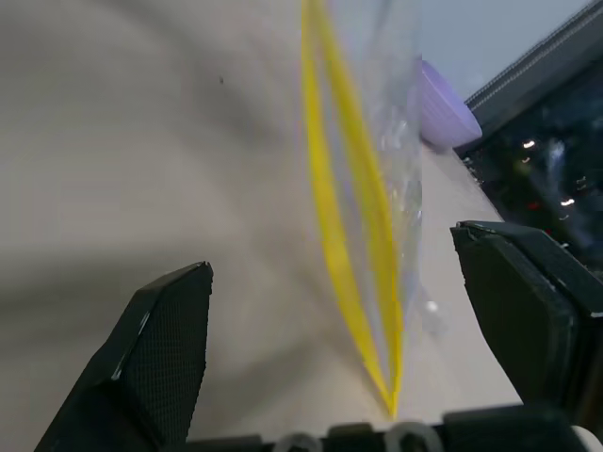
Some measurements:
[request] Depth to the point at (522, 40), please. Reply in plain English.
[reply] The point at (522, 40) is at a depth of 0.65 m.
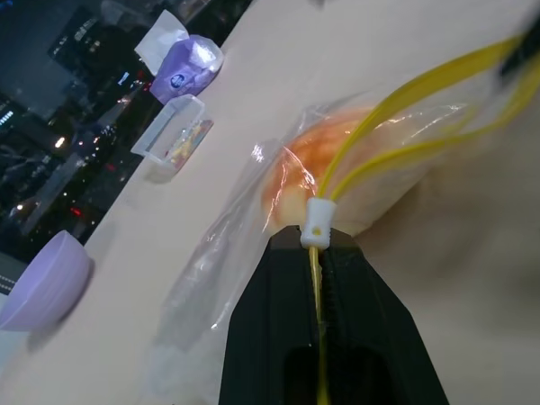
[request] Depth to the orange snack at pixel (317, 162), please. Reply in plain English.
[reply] The orange snack at pixel (317, 162) is at a depth of 0.17 m.
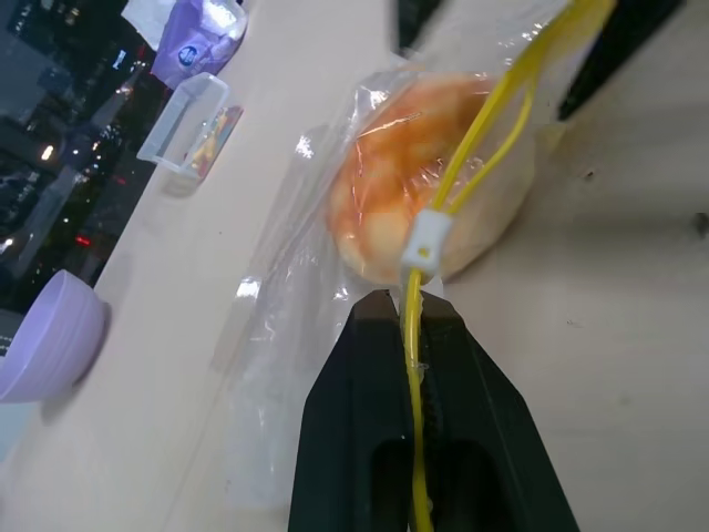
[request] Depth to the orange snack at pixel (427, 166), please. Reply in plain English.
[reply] The orange snack at pixel (427, 166) is at a depth of 0.16 m.
